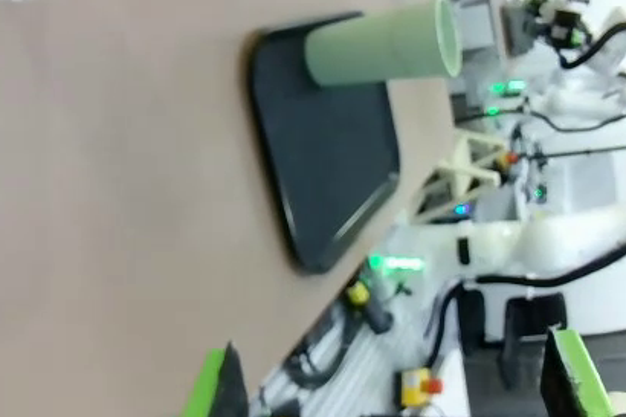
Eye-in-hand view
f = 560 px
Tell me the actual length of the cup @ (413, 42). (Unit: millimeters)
173 millimeters
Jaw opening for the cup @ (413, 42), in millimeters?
72 millimeters
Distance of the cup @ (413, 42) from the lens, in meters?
0.558 meters
